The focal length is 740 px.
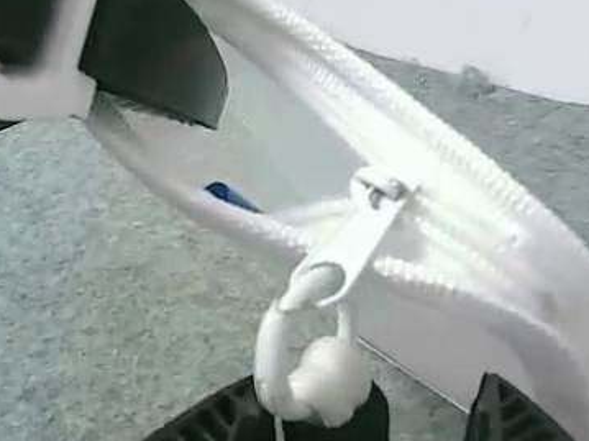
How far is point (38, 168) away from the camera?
1.592ft

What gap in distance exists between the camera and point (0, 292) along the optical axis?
392 mm

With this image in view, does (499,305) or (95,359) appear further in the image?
(95,359)

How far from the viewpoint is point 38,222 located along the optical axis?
0.437 meters

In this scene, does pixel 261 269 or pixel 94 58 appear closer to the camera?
pixel 94 58

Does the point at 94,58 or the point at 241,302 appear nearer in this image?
the point at 94,58

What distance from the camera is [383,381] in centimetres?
30.5

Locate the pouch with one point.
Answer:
(484, 259)

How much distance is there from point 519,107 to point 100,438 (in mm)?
325

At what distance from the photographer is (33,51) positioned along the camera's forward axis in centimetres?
12.5

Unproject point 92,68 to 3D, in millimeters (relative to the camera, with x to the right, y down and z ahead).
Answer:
(-35, -26, 131)

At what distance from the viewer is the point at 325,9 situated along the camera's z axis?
713mm

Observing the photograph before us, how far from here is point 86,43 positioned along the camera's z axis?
0.130m

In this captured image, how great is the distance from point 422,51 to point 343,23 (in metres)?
0.095

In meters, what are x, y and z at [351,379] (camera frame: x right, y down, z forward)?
(0.010, 0.027, 0.123)

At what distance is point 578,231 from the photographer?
359 millimetres

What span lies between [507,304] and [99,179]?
1.221 feet

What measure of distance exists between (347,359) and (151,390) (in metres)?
0.216
